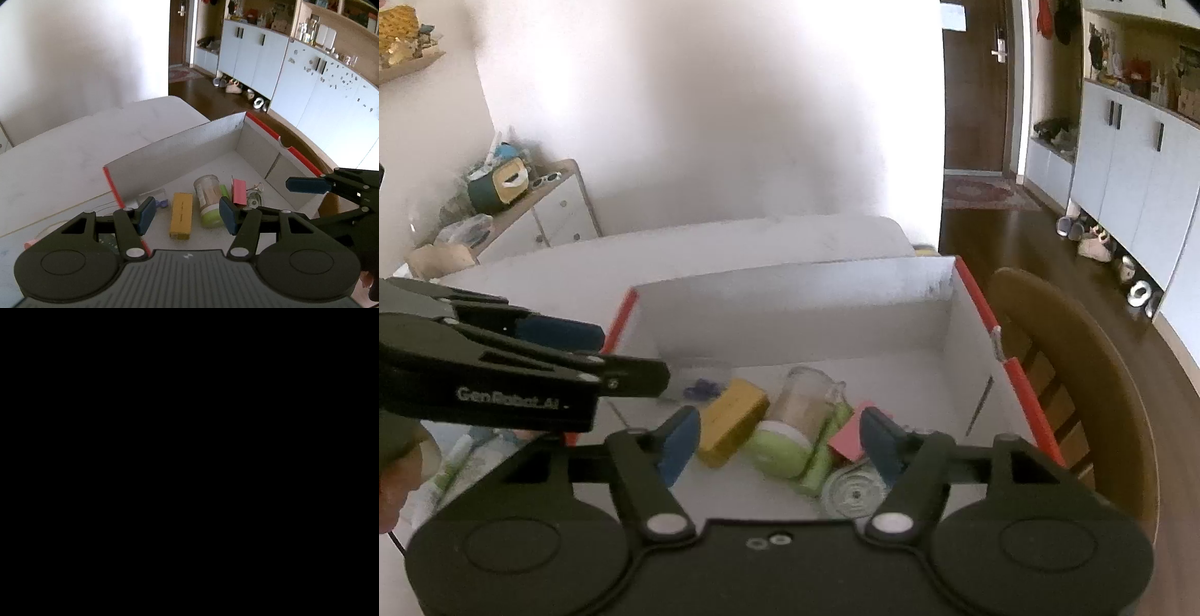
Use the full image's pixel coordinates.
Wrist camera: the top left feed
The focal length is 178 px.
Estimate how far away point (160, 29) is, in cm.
90.4
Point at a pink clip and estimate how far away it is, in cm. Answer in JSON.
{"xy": [239, 194], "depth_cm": 28.0}
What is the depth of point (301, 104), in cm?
145.7
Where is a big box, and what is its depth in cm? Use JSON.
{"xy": [180, 151], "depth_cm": 28.9}
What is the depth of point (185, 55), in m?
2.617
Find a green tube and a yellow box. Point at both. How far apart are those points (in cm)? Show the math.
Green tube: at (225, 191), depth ≈ 29.5 cm
Yellow box: at (181, 219), depth ≈ 24.9 cm
Gap in the image plane ≈ 8.1 cm
Depth gap = 29.5 - 24.9 = 4.6 cm
Straight-line distance = √(gap in the image plane² + depth gap²) = √(8.1² + 4.6²) = 9.3 cm
